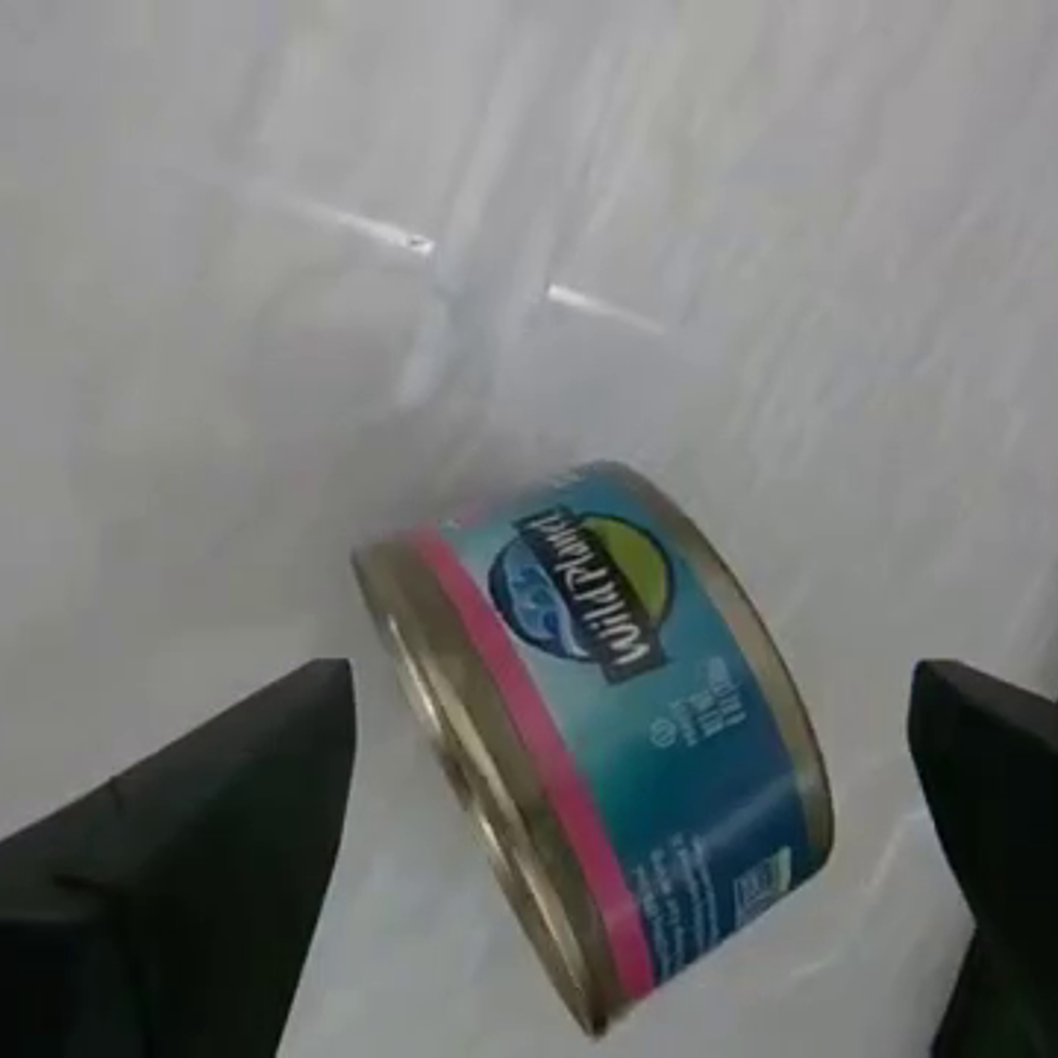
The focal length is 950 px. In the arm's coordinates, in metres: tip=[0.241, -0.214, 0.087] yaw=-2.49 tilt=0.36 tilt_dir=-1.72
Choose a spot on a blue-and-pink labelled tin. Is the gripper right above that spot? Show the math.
Blue-and-pink labelled tin: pixel (609, 739)
Spot straight below the gripper: (590, 665)
Gap right in the image ≈ 0.001 m
Gap up in the image ≈ -0.008 m
Image right, in the arm's axes = (cos(yaw), sin(yaw)) = (cos(-2.49), sin(-2.49)) = (-0.795, -0.606)
Image up, in the arm's axes = (-sin(yaw), cos(yaw)) = (0.606, -0.795)
Move = gap right × image right + gap up × image up = 0.001 × (-0.795, -0.606) + (-0.008) × (0.606, -0.795) = (-0.006, 0.006) m
Goal = tip + move = (0.241, -0.214) + (-0.006, 0.006) = (0.235, -0.208) m
Length of the move = √((-0.006)² + 0.006²) = 0.008 m
Lined up (within 0.02 m)? 0.008 < 0.02, so yes
